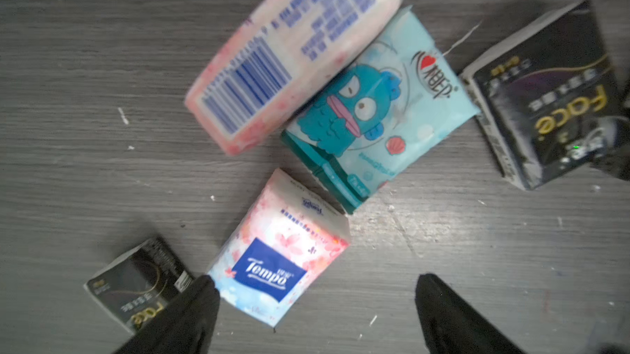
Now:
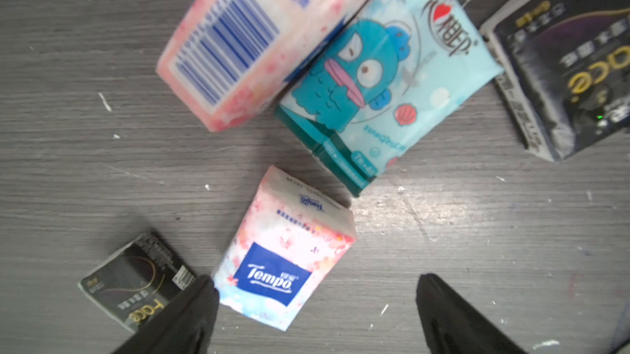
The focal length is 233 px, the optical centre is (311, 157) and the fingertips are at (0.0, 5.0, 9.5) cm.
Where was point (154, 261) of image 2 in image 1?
[158, 266]
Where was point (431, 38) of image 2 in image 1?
[419, 83]
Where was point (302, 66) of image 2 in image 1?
[307, 101]
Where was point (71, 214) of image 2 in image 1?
[81, 217]
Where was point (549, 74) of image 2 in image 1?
[519, 116]
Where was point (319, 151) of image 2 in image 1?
[319, 172]
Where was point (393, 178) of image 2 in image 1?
[385, 198]
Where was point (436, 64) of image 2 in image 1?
[422, 104]
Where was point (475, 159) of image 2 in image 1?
[458, 183]
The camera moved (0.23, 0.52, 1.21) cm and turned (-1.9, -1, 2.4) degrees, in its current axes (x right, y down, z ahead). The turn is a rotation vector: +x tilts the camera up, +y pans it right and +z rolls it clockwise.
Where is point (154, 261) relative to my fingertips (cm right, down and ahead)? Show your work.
Same point in image 1: (158, 266)
Lens distortion: small
With the camera's turn undone = (158, 266) rotated by (1.9, 1, -2.4) degrees = (170, 262)
Shift in x = 170 - 154 = 16 px
Pixels from centre = 170 - 311 = -141 px
Depth = (focal length * move right - pixels from centre * move ahead) / shift = (233 * 0.23 - (-141) * 1.21) / 16 = (53.59 - (-170.61)) / 16 = 224.2 / 16 = 14.0 cm
Right of the camera: about -9.5 cm
Down from the camera: about 5.9 cm
Offset = (right, down, depth) - fingertips = (-9.5, 5.9, 14.0) - (0.0, 5.0, 9.5) = (-9.5, 0.9, 4.5) cm
Would closing now pinch that exact spot? no
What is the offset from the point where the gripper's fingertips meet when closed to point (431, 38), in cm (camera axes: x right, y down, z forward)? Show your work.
Same point in image 1: (419, 83)
Lens distortion: small
With the camera's turn undone = (419, 83) rotated by (1.9, 1, -2.4) degrees = (422, 69)
Shift in y = 69 - 38 = 31 px
Pixels from centre = 69 - 157 = -88 px
Depth = (focal length * move down - pixels from centre * move ahead) / shift = (233 * 0.52 - (-88) * 1.21) / 31 = (121.16 - (-106.48)) / 31 = 227.64 / 31 = 7.3 cm
Right of the camera: about 3.8 cm
Down from the camera: about -3.5 cm
Offset = (right, down, depth) - fingertips = (3.8, -3.5, 7.3) - (0.0, 5.0, 9.5) = (3.8, -8.5, -2.2) cm
Would closing now pinch that exact spot? no
